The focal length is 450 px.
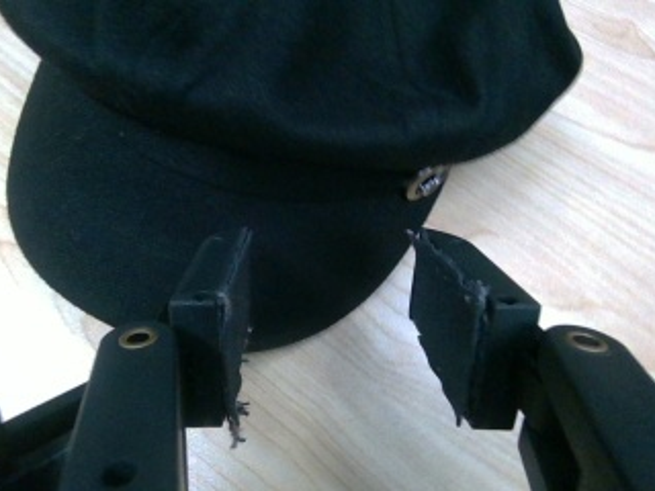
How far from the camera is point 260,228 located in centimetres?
17.3

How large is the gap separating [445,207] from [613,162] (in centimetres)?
10.1

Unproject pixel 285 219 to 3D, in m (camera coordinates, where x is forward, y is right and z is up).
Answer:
(0.176, -0.017, 0.010)

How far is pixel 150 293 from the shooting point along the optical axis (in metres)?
0.164

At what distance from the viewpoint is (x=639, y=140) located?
257 millimetres

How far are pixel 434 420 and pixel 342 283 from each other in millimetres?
70

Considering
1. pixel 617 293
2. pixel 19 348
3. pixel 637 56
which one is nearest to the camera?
pixel 19 348

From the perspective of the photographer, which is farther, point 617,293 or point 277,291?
point 617,293

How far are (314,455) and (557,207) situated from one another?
16.7 cm

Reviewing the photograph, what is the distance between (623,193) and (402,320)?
14.0cm

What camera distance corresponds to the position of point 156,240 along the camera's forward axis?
6.55 inches

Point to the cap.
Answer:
(285, 123)

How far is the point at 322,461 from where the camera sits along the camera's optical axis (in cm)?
17.6

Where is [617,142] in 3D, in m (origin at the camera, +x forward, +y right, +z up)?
(0.254, 0.156, 0.056)

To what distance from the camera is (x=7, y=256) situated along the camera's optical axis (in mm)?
172

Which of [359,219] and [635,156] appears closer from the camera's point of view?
[359,219]

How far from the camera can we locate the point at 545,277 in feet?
0.717

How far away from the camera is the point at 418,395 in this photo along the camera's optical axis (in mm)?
192
